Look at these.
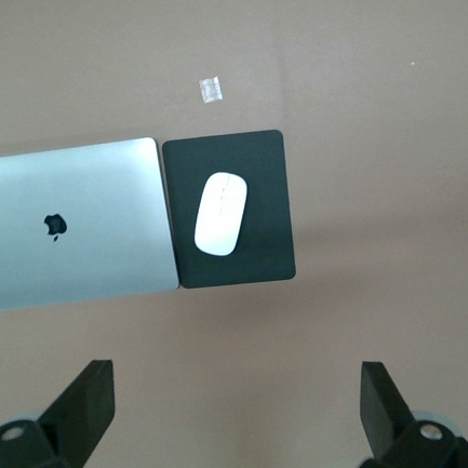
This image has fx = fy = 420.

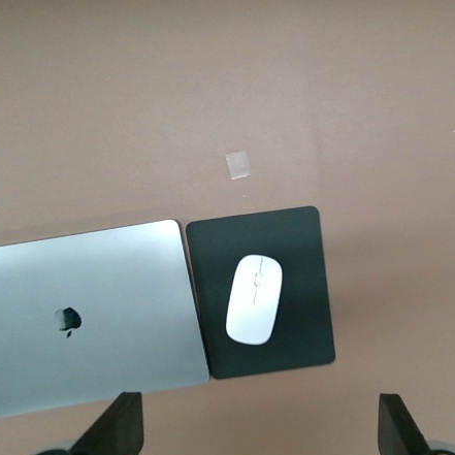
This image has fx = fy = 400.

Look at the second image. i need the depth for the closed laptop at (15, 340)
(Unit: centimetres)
48.6cm.
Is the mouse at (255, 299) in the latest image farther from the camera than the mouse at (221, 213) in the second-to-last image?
No.
